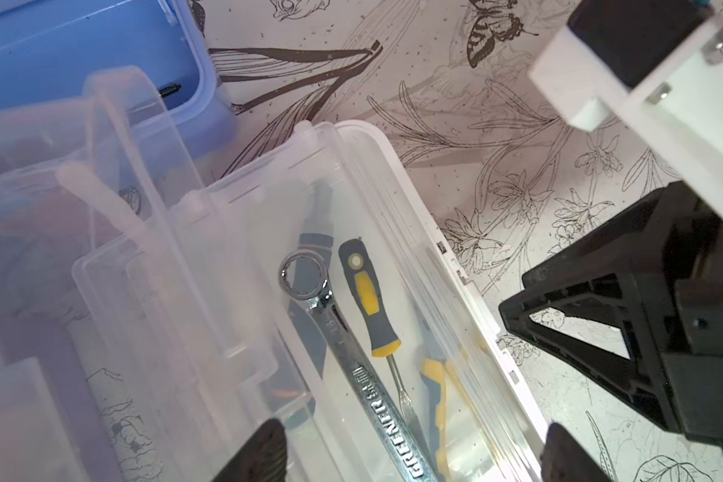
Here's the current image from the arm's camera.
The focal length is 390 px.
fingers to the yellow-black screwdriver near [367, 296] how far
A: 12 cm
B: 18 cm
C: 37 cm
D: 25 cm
B
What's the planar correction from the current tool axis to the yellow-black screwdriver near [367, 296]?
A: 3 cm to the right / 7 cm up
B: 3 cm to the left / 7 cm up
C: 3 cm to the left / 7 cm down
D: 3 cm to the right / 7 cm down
C
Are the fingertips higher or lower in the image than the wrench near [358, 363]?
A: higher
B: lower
B
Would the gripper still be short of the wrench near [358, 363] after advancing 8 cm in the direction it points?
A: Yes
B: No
A
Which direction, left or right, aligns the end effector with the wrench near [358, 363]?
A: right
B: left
B
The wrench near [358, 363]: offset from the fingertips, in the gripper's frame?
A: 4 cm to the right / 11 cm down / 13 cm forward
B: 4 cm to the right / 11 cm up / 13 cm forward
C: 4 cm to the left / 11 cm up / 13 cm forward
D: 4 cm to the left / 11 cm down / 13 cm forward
D
